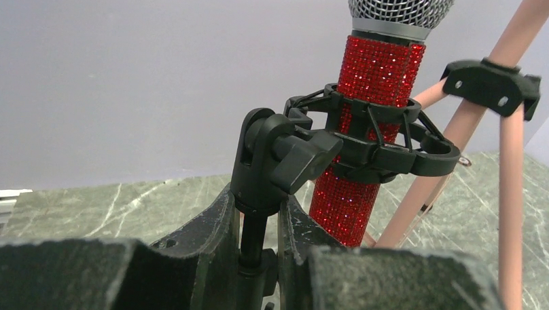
> From the camera, how far is the surface at 542,216, in metres?
0.558 metres.
> Along the viewing direction, how far away is the surface at 441,217, in metres?
0.494 metres.
> Report the depth value at the surface at 382,177. (in metres)
0.158 metres.
> how far away is the surface at 462,89 from the camera in this shot
(in metres)
0.224 metres.
> How far does the surface at 422,160 lie from the point of view of this shot, in metres?
0.132 metres.
